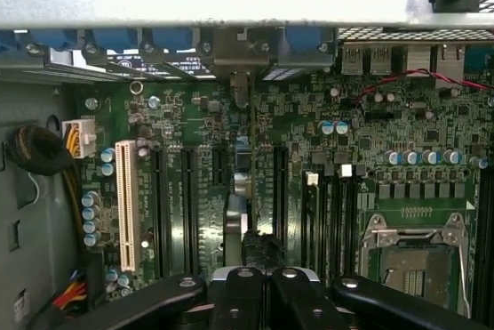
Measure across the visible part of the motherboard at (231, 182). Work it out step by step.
True span ≈ 27.7 cm
Edges: (82, 184), (482, 181)
Span in pixels = √((482 - 82)² + (184 - 181)²) = 400 px
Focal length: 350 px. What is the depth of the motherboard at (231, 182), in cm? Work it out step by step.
Distance from the camera = focal length · true span / span in pixels = 350 · 27.7 / 400 = 24.2 cm
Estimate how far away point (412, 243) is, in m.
0.243
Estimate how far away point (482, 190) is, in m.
0.239
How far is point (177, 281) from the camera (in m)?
0.101
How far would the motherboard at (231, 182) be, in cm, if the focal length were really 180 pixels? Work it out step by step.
Distance from the camera = focal length · true span / span in pixels = 180 · 27.7 / 400 = 12.5 cm
